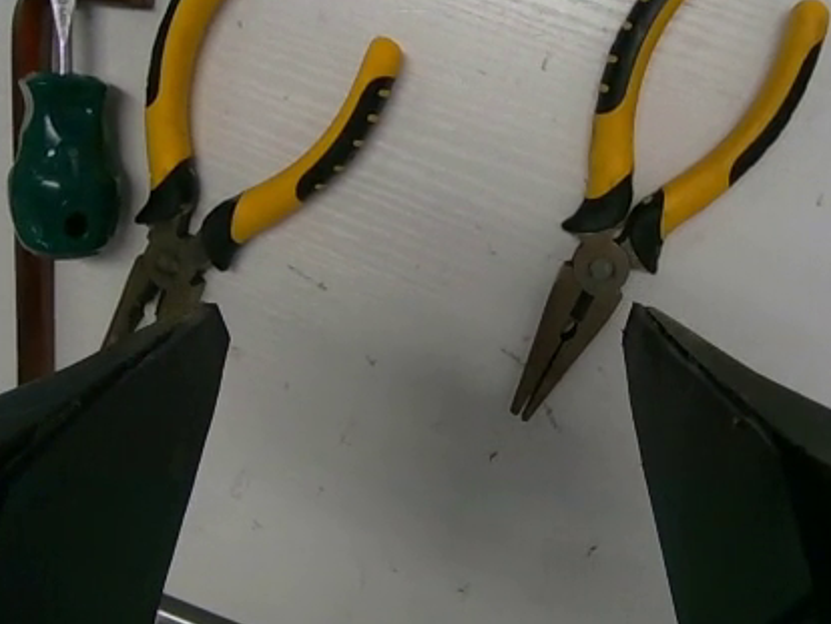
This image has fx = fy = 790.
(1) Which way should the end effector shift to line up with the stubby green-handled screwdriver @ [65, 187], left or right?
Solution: left
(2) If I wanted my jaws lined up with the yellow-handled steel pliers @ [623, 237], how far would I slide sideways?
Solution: 5.9 centimetres right
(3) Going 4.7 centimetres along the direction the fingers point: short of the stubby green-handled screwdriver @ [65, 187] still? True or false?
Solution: true
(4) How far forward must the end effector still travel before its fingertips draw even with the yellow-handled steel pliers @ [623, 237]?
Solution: approximately 7.7 centimetres
